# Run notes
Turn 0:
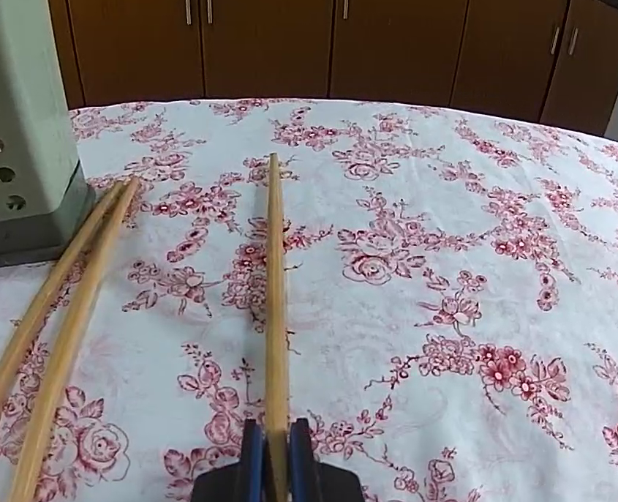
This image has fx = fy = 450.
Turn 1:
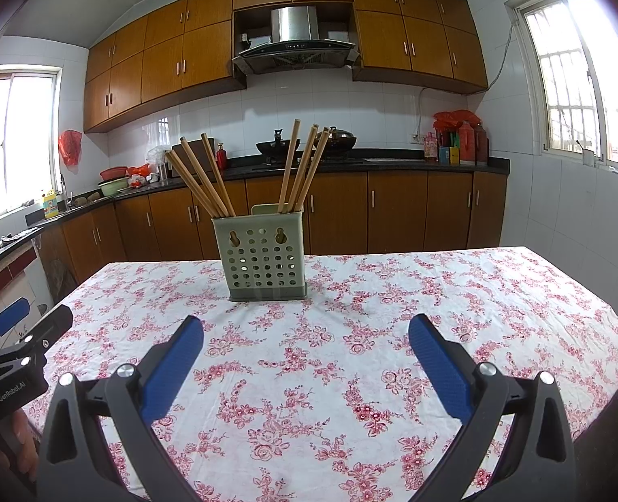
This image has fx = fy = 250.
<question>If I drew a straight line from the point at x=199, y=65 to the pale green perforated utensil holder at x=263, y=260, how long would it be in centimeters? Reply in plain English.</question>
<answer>Straight line: 174.1 centimetres.</answer>
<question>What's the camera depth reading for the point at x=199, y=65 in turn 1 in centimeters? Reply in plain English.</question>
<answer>Looks like 125.6 centimetres.</answer>
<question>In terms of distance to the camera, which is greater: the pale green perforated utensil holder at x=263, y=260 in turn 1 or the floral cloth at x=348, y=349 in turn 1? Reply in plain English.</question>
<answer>the pale green perforated utensil holder</answer>
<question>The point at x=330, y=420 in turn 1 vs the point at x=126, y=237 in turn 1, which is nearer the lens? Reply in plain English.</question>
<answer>The point at x=330, y=420 in turn 1 sits closer.</answer>
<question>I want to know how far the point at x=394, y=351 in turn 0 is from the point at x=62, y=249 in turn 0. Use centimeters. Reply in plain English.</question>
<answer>14.0 centimetres or so.</answer>
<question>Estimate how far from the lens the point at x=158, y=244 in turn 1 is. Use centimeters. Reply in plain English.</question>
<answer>Close to 156.0 centimetres.</answer>
